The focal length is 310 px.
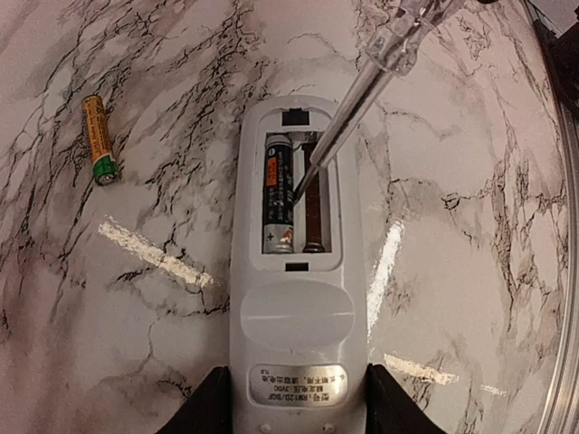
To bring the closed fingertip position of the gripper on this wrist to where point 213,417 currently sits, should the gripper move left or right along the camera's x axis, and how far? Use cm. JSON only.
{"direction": "left", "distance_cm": 2.3}

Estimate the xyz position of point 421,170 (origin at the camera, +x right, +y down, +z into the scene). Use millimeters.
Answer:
(64, -27, 145)

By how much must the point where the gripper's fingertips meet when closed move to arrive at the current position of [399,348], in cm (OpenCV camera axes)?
(4.3, 0.0, 2.4)

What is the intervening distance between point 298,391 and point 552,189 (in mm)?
234

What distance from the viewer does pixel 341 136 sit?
0.085m

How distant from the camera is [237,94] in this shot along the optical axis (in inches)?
5.21

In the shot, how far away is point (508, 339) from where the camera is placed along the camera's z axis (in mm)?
132

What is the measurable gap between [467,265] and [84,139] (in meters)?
0.191

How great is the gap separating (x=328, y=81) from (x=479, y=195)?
4.12 inches

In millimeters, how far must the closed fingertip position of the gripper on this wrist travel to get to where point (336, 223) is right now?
54

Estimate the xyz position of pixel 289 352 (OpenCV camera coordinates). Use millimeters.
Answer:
(-2, 36, 80)

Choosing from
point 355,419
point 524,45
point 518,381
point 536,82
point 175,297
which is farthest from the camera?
point 524,45

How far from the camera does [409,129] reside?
151 millimetres

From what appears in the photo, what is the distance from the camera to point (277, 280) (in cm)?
8.8

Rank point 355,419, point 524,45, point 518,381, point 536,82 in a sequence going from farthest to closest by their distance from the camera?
point 524,45
point 536,82
point 518,381
point 355,419

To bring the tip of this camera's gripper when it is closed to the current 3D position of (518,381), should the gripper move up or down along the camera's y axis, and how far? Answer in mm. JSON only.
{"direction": "down", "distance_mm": 38}

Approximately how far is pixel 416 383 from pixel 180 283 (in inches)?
4.24

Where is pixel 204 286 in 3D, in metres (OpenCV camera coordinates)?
(-0.033, 0.023, 0.107)

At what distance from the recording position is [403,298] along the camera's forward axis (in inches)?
4.89

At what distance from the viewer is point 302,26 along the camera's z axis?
15.6cm

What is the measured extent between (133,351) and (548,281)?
23.5 centimetres

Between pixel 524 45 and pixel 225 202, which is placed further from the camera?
pixel 524 45

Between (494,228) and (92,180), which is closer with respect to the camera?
(92,180)

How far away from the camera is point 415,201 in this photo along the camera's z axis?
0.457 ft

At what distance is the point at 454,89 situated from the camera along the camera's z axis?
6.83 inches

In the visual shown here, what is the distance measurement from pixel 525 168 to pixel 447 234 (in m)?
0.105

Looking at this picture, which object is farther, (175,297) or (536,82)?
(536,82)
